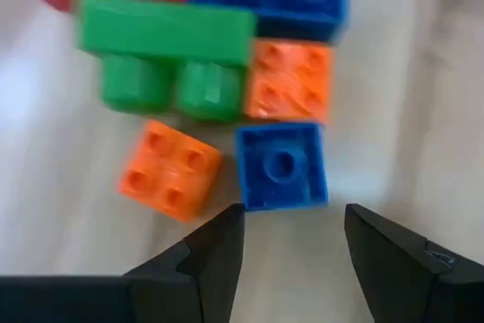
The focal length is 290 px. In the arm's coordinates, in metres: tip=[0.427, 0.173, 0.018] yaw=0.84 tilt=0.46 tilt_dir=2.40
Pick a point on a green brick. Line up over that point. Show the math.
Green brick: pixel (210, 83)
Spot straight below the gripper: (296, 214)
Offset right in the image ≈ -0.032 m
Offset up in the image ≈ 0.049 m
Image right, in the arm's axes = (cos(yaw), sin(yaw)) = (cos(0.84), sin(0.84)) = (0.667, 0.745)
Image up, in the arm's axes = (-sin(yaw), cos(yaw)) = (-0.745, 0.667)
Move = offset right · image right + offset up · image up = -0.032 · (0.667, 0.745) + 0.049 · (-0.745, 0.667) = (-0.058, 0.009) m
Goal = tip + move = (0.427, 0.173) + (-0.058, 0.009) = (0.369, 0.182) m
Distance to move = √((-0.058)² + 0.009²) = 0.059 m
Lined up before moving (within 0.02 m)? 0.059 ≥ 0.02, so no
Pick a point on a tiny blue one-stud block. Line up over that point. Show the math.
Tiny blue one-stud block: pixel (280, 153)
Spot straight below the gripper: (296, 214)
Offset right in the image ≈ -0.006 m
Offset up in the image ≈ 0.024 m
Image right, in the arm's axes = (cos(yaw), sin(yaw)) = (cos(0.84), sin(0.84)) = (0.667, 0.745)
Image up, in the arm's axes = (-sin(yaw), cos(yaw)) = (-0.745, 0.667)
Move = offset right · image right + offset up · image up = -0.006 · (0.667, 0.745) + 0.024 · (-0.745, 0.667) = (-0.022, 0.012) m
Goal = tip + move = (0.427, 0.173) + (-0.022, 0.012) = (0.405, 0.185) m
Distance to move = √((-0.022)² + 0.012²) = 0.025 m
Lined up before moving (within 0.02 m)? 0.025 ≥ 0.02, so no
